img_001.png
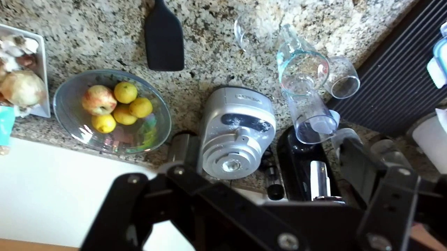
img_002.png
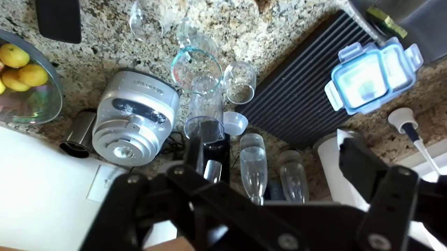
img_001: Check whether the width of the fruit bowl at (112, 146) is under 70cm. yes
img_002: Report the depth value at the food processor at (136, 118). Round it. ~66cm
